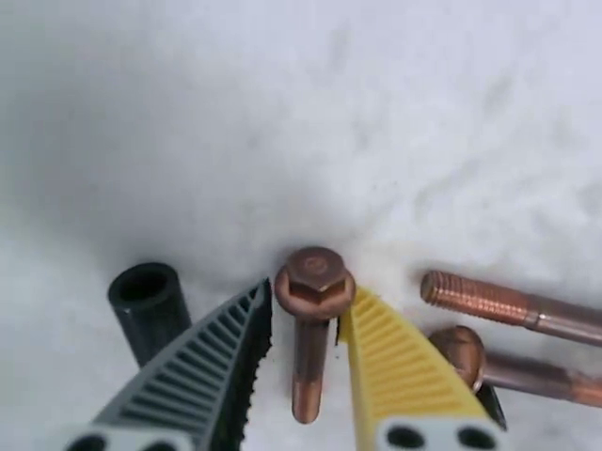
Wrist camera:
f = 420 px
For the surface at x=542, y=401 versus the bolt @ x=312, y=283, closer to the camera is the bolt @ x=312, y=283.
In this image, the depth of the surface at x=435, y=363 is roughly 9.1 cm.
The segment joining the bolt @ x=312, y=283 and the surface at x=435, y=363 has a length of 3.2 cm.
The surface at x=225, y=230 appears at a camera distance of 11.2 cm.
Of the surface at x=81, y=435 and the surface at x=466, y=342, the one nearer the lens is the surface at x=81, y=435.
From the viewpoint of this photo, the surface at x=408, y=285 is 12.2 cm away.
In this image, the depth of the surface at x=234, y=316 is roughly 10.8 cm.
